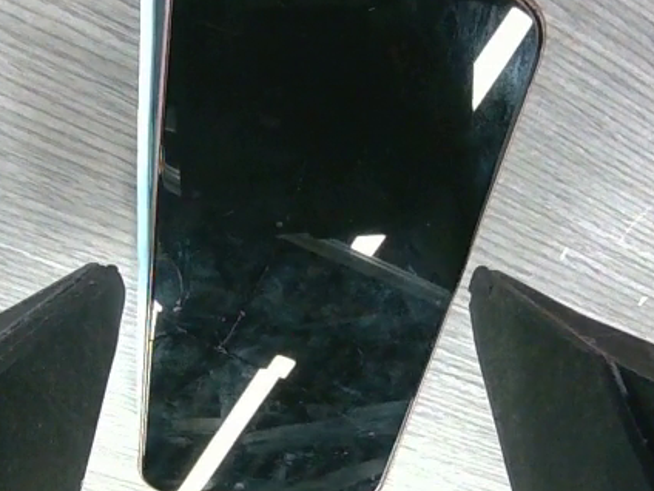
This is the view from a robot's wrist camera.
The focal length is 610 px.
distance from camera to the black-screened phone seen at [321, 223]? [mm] roughly 140 mm
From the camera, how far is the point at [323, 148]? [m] roughly 0.130 m
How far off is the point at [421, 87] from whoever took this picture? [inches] roughly 4.9 in
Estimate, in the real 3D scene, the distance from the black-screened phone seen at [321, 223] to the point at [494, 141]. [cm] roughly 4.3 cm
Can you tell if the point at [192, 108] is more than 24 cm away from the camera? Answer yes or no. no
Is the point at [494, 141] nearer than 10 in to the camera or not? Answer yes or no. yes
